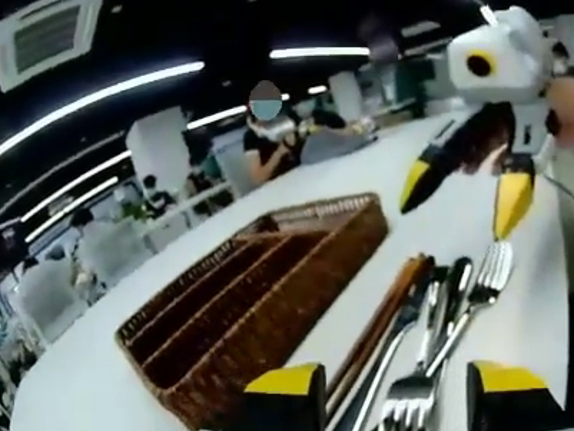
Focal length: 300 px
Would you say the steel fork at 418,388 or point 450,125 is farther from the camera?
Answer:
Point 450,125.
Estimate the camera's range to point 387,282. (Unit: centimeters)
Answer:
Roughly 27.0 cm.
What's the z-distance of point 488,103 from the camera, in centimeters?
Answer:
Roughly 20.9 cm.
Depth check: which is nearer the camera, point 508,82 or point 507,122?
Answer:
Point 508,82.
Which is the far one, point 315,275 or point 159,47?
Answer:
Point 159,47.
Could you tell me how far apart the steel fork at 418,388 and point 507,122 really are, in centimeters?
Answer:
Roughly 23.2 cm.
